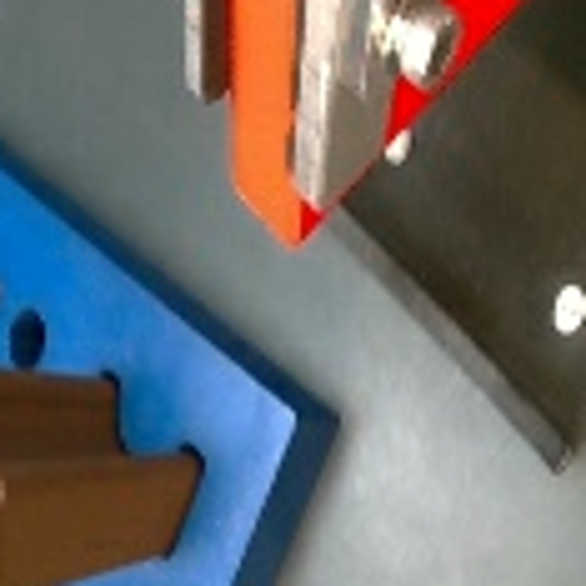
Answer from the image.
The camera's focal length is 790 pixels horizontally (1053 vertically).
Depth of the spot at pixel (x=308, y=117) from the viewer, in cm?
12.8 centimetres

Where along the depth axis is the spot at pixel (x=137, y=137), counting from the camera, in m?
0.347 metres

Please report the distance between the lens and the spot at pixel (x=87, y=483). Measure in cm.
20.9 centimetres

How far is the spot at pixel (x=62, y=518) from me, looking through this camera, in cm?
20.3 centimetres

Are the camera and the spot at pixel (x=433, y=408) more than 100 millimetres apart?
Yes

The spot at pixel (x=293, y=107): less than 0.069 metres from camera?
No

